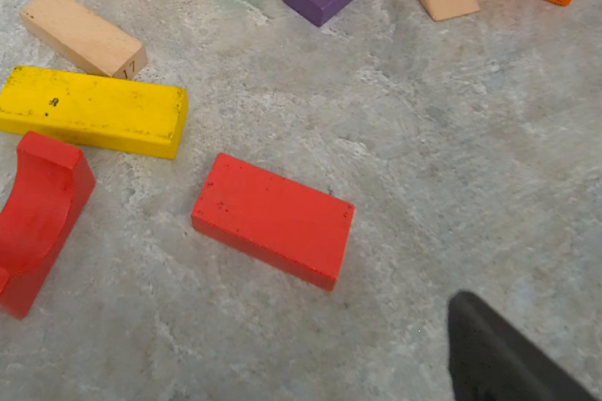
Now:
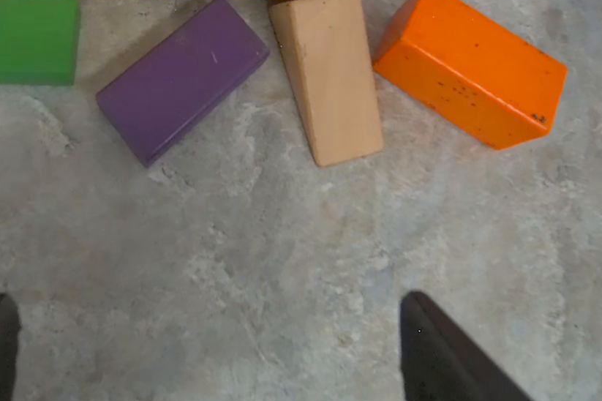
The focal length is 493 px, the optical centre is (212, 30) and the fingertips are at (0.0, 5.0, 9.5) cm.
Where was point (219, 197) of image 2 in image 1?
[370, 39]
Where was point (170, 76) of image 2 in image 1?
out of view
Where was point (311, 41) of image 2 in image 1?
out of view
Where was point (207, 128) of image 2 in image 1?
[354, 7]
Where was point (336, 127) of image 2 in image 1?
out of view
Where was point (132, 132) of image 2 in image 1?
[307, 4]
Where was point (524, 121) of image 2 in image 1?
out of view
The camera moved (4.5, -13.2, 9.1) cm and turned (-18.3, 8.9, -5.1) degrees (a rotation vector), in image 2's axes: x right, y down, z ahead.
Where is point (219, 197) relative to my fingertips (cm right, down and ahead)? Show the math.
Same point in image 1: (370, 39)
Lens distortion: small
With the camera's turn undone = (370, 39) rotated by (18.3, -8.9, 5.1) degrees = (299, -109)
Shift in y = -109 - 197 = -306 px
Pixels from centre = -109 - 30 = -139 px
Depth = (focal length * move down - pixels from centre * move ahead) / shift = (493 * (-13.2) - (-139) * 9.1) / (-306) = (-6507.6 - (-1264.9)) / (-306) = -5242.7 / (-306) = 17.1 cm
Right of the camera ≈ 0.2 cm
Down from the camera ≈ 5.5 cm
Offset = (right, down, depth) - fingertips = (0.2, 5.5, 17.1) - (0.0, 5.0, 9.5) = (0.2, 0.5, 7.6) cm
Between the fingers? no
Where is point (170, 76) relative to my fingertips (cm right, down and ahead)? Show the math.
Same point in image 1: out of view, so can't triangulate
Estimated depth ≈ 17.6 cm
Right of the camera = (x - centre x) * depth / focal length = (170 - 212) * 17.6 / 493 = -1.5 cm
Down from the camera = (y - centre y) * depth / focal length = (76 - 30) * 17.6 / 493 = 1.6 cm
Offset = (right, down, depth) - fingertips = (-1.5, 1.6, 17.6) - (0.0, 5.0, 9.5) = (-1.5, -3.4, 8.1) cm
Between the fingers? no
